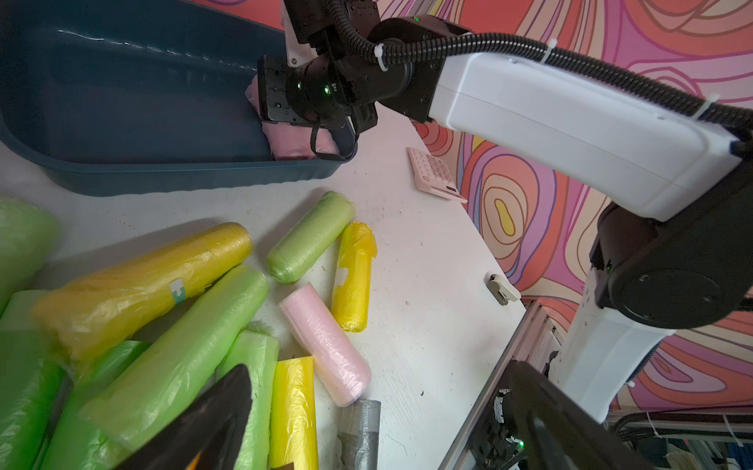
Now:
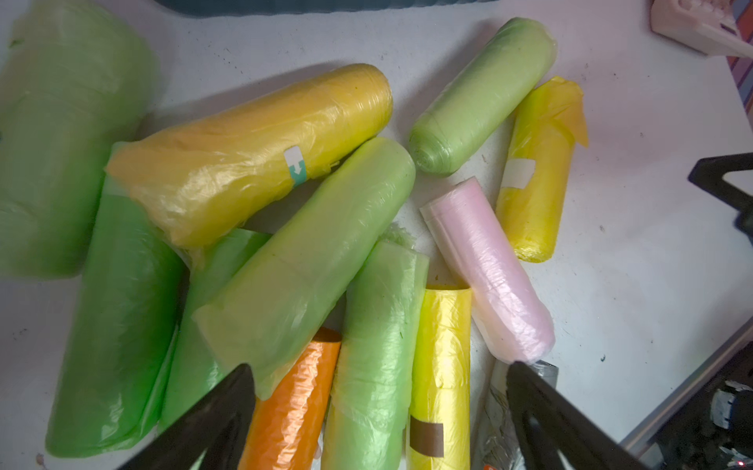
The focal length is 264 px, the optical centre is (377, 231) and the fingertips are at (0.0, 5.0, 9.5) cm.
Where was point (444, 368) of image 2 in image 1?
[292, 416]
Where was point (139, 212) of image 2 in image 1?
[35, 340]
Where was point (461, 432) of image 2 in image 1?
[310, 464]
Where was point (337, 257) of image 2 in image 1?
[207, 347]
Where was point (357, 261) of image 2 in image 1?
[223, 348]
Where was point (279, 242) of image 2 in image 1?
[161, 343]
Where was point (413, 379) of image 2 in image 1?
[271, 431]
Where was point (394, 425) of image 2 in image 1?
[252, 468]
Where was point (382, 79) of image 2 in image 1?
[243, 231]
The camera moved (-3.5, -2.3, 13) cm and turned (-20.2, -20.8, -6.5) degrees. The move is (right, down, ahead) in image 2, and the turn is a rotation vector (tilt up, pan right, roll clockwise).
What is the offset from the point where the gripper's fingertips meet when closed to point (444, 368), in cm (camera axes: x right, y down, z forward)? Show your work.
In image 1: (292, 416)
Lens distortion: small
With the camera's turn undone = (292, 416) rotated by (20.2, 20.8, 6.5) degrees = (385, 291)
Parallax in y = 291 - 368 = -77 px
Pixels from centre = 291 - 231 = 60 px
Depth = (focal length × move down - pixels from centre × move ahead) / parallax = (264 × (-2.3) - 60 × 13) / (-77) = (-607.2 - 780) / (-77) = -1387.2 / (-77) = 18.0 cm
Right of the camera ≈ 4.6 cm
Down from the camera ≈ 8.8 cm
Offset = (right, down, depth) - fingertips = (4.6, 8.8, 18.0) - (0.0, 5.0, 9.5) = (4.6, 3.8, 8.5) cm
Is that point where the fingertips would close? no
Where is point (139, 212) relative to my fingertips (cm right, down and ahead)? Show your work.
In image 1: (35, 340)
Lens distortion: small
With the camera's turn undone = (35, 340) rotated by (20.2, 20.8, 6.5) degrees = (221, 203)
Parallax in x = 221 - 139 = 82 px
Pixels from centre = 221 - 377 = -156 px
Depth = (focal length × move right - pixels from centre × move ahead) / parallax = (264 × (-3.5) - (-156) × 13) / 82 = (-924 - (-2028)) / 82 = 1104 / 82 = 13.5 cm
Right of the camera = (x - centre x) × depth / focal length = (139 - 377) × 13.5 / 264 = -12.2 cm
Down from the camera = (y - centre y) × depth / focal length = (212 - 231) × 13.5 / 264 = -1.0 cm
Offset = (right, down, depth) - fingertips = (-12.2, -1.0, 13.5) - (0.0, 5.0, 9.5) = (-12.2, -6.0, 4.0) cm
Is that point where the fingertips would close? no
